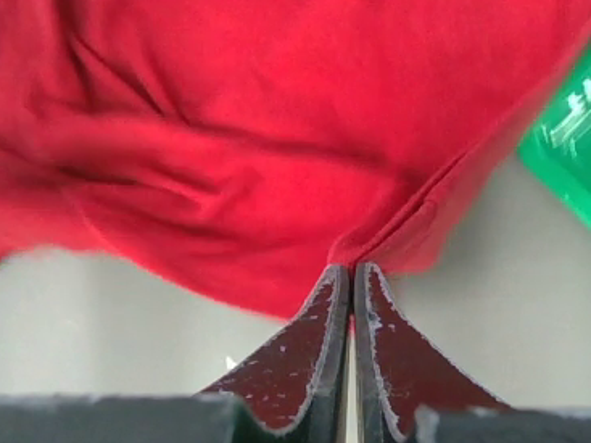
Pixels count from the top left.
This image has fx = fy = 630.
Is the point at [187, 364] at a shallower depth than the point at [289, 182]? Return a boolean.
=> false
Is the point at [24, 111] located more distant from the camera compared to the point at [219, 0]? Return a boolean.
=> true
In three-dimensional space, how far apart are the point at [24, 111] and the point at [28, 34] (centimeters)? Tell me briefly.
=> Best guess: 6.1 centimetres.
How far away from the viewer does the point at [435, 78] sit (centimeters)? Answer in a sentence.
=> That's 34.4 centimetres.
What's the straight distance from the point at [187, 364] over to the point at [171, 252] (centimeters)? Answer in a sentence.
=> That's roughly 8.8 centimetres.
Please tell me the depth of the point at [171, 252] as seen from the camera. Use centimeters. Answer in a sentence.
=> It's 41.2 centimetres away.
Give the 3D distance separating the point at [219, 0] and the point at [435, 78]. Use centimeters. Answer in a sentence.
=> My estimate is 17.1 centimetres.
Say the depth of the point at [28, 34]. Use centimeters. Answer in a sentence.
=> It's 50.6 centimetres away.
